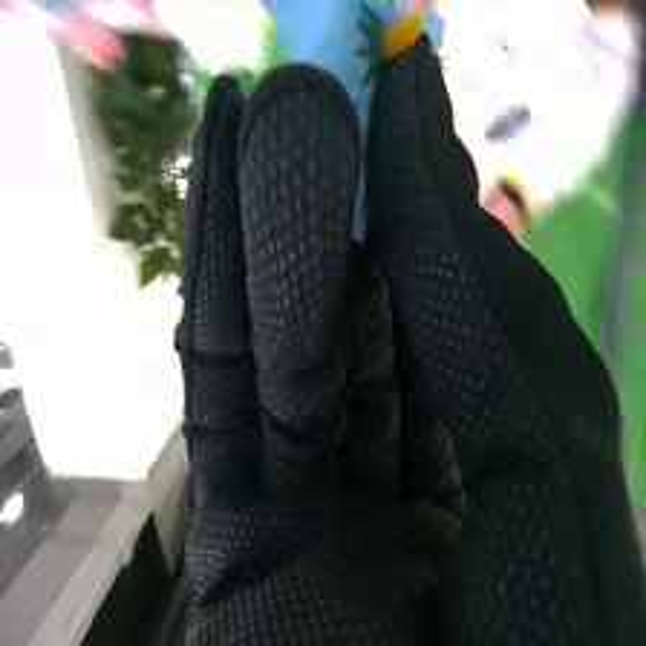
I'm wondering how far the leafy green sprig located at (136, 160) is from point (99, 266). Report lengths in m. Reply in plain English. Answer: It's about 0.47m.
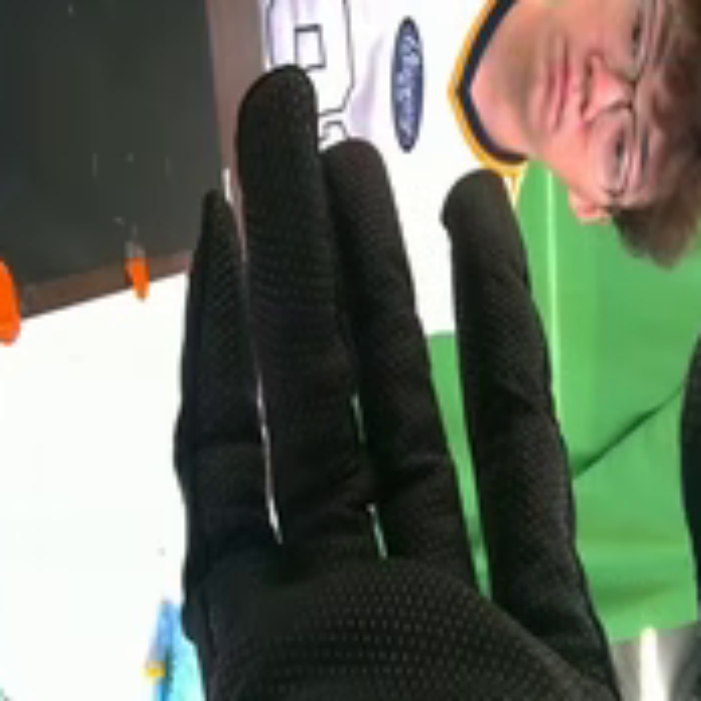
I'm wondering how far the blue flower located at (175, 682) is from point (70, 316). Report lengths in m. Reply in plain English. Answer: It's about 0.13m.
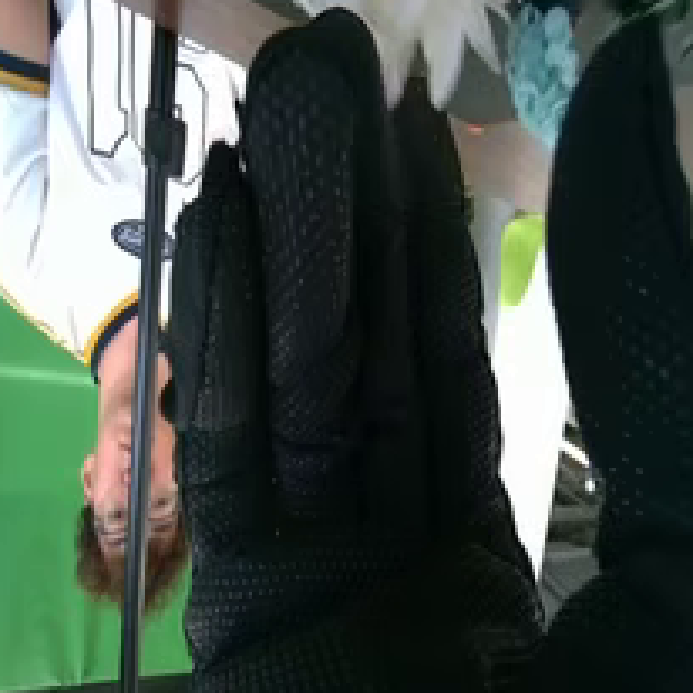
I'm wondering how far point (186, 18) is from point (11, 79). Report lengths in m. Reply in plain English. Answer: It's about 0.49m.
